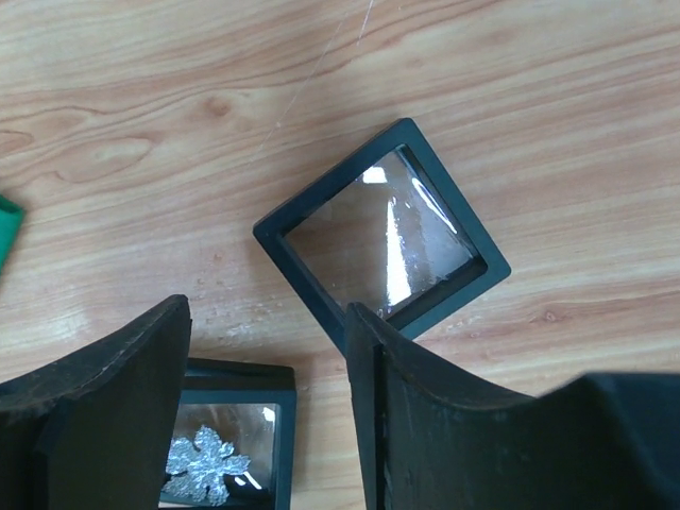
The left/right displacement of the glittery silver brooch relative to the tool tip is 3 centimetres to the left.
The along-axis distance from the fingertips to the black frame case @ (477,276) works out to 2 centimetres.
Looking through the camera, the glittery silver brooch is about 19 centimetres away.
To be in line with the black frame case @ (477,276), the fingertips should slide 8 centimetres to the right.
